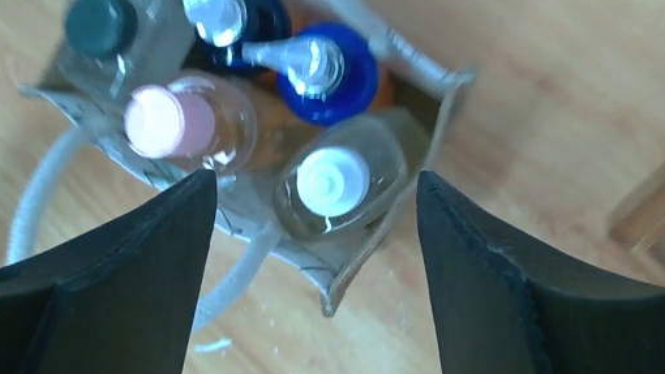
Input: The white cap at (333,177) within 10 cm of the fingers' ends?
Output: Yep
